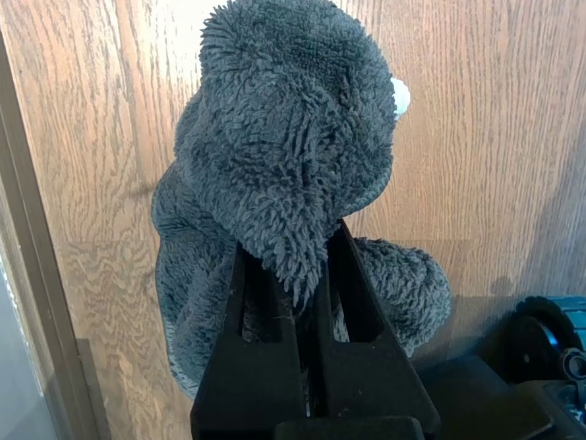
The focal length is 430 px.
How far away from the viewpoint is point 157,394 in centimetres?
59.5

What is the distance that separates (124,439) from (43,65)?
1.748 ft

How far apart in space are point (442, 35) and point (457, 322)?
0.35 meters

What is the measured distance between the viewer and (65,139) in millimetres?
449

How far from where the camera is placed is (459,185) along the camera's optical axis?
1.662 feet

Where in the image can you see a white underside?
(401, 97)

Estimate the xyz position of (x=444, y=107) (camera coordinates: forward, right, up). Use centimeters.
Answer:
(47.1, 15.7, 11.7)

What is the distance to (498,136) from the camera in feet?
1.60

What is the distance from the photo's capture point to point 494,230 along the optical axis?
0.53m

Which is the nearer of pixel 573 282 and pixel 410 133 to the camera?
pixel 410 133

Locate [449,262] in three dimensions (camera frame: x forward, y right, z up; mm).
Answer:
(545, 189, -53)

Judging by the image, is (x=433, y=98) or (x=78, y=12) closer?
(x=78, y=12)

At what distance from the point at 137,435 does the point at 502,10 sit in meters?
0.71

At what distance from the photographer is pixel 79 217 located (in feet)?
1.59

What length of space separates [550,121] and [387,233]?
204 mm

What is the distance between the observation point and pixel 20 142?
0.43m

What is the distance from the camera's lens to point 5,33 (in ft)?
1.33
